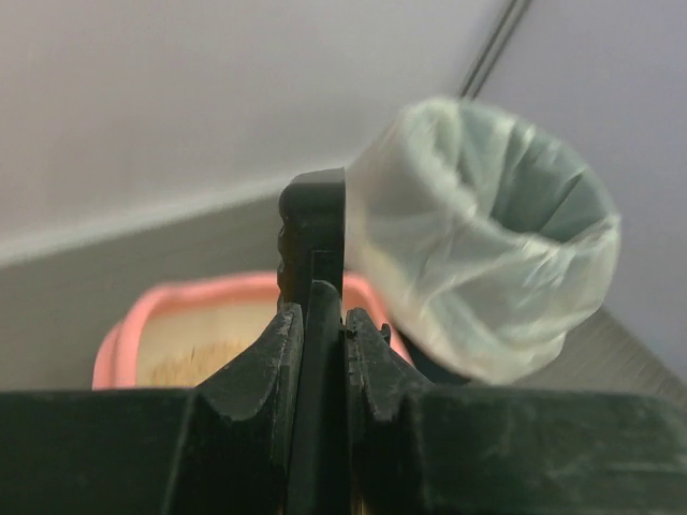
Which is nearest the camera out of point (327, 287) and point (94, 294)?
Point (327, 287)
Please give distance of point (249, 328) from point (499, 204).
Approx. 0.331 meters
Has point (499, 204) got more than 1 meter of space between it and the camera?
No
What's the length of the vector from point (94, 294) to point (652, 35)?
Approx. 0.815 meters
How far back from the lens is point (12, 141)?
Approx. 0.448 meters
Kindly provide the distance between point (327, 287) and point (379, 91).
Approx. 0.642 meters
